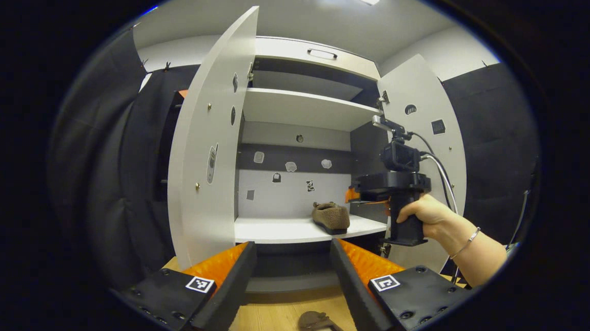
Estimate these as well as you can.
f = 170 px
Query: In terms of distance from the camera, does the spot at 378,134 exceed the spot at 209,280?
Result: yes
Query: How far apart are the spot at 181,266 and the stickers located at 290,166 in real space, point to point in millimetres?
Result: 580
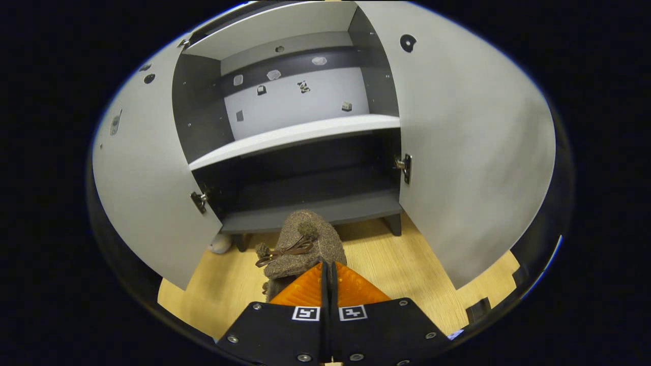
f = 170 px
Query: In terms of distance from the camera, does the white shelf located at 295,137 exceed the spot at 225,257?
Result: no
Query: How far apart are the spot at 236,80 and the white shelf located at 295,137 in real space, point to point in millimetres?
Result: 476
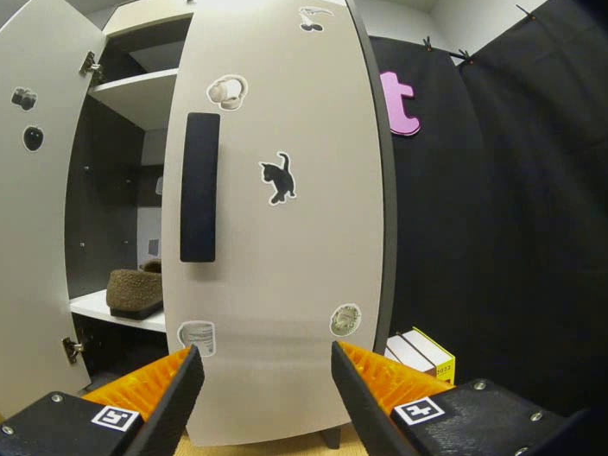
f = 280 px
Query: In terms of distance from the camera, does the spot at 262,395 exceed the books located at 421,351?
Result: no
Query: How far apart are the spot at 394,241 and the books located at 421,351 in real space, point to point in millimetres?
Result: 263
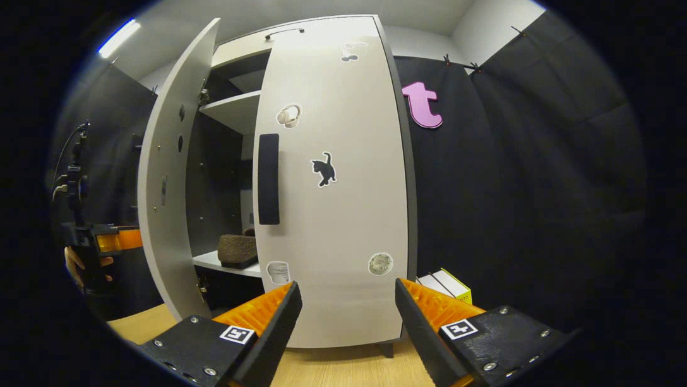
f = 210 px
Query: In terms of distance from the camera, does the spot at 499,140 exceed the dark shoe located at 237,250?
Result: yes
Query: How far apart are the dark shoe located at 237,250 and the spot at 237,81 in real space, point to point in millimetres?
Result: 630
